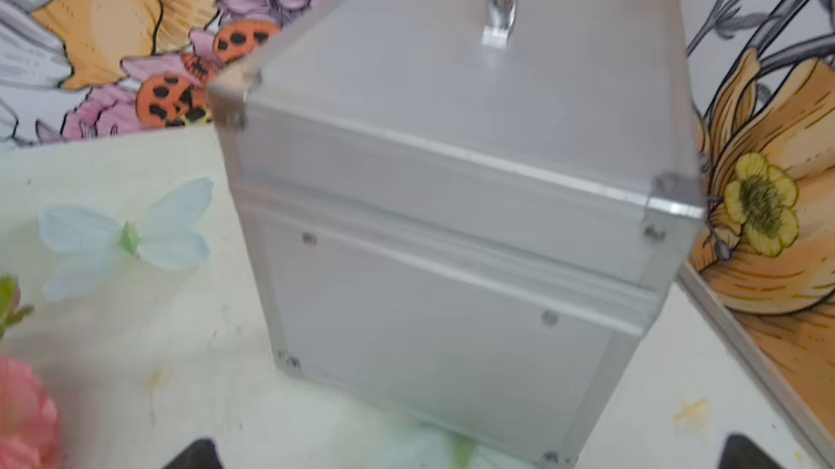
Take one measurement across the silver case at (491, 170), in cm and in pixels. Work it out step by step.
Physical size ≈ 15.4 cm
Opposite edges: (225, 71), (691, 244)
Apparent size = √((691 − 225)² + (244 − 71)²) = 497 px
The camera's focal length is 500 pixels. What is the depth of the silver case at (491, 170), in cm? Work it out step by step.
Distance from the camera = focal length × physical size / apparent size = 500 × 15.4 / 497 = 15.5 cm
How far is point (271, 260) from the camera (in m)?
0.203
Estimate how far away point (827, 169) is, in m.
0.292
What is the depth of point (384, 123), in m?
0.152
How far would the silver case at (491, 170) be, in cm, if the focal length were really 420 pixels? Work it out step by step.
Distance from the camera = focal length × physical size / apparent size = 420 × 15.4 / 497 = 13.0 cm
